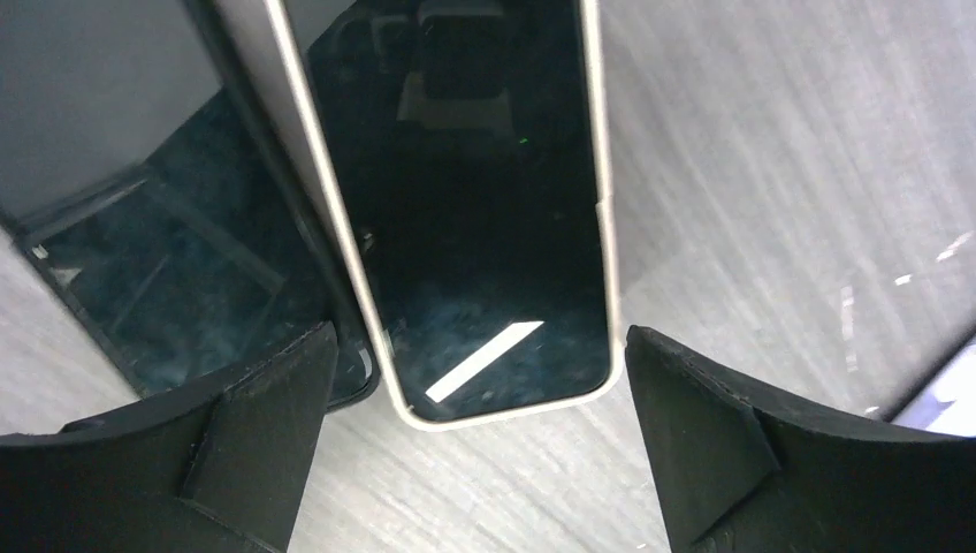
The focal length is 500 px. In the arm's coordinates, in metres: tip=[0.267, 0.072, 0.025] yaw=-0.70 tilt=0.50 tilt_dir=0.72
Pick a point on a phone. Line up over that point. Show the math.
Phone: pixel (456, 81)
Where the gripper would land: (476, 331)
Error right in the picture: about -0.004 m
Error up in the picture: about 0.072 m
Picture right, in the arm's axes = (cos(yaw), sin(yaw)) = (cos(-0.70), sin(-0.70)) = (0.765, -0.644)
Picture up, in the arm's axes = (-sin(yaw), cos(yaw)) = (0.644, 0.765)
Move = error right * picture right + error up * picture up = -0.004 * (0.765, -0.644) + 0.072 * (0.644, 0.765) = (0.043, 0.058) m
New position = tip + move = (0.267, 0.072) + (0.043, 0.058) = (0.310, 0.130) m
Length of the move = sqrt(0.043^2 + 0.058^2) = 0.072 m
Lined up already (within 0.02 m)? 0.072 >= 0.02, so no
